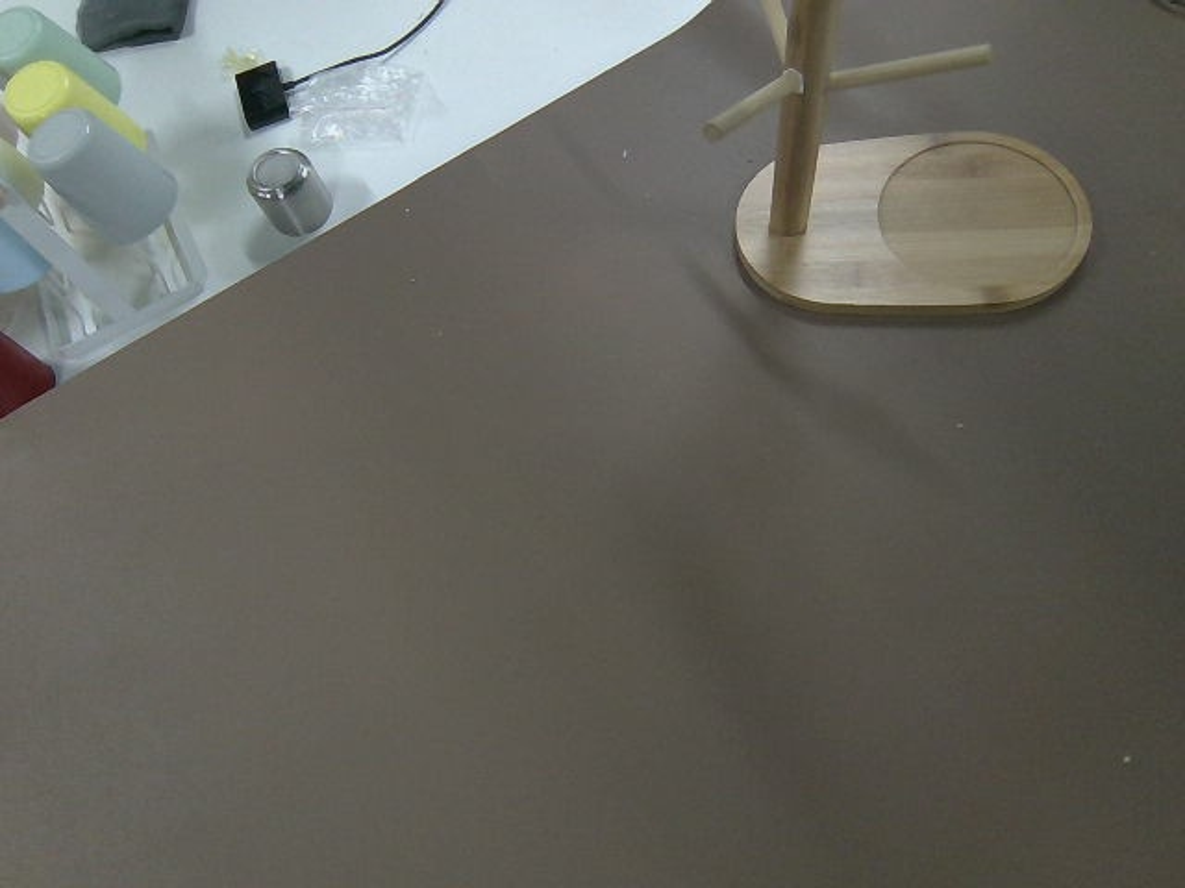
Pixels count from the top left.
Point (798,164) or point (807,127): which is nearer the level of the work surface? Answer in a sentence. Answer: Of point (798,164) and point (807,127), point (798,164) is lower.
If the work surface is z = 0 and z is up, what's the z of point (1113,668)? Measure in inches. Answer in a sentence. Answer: Point (1113,668) is 0.0 in above the work surface.
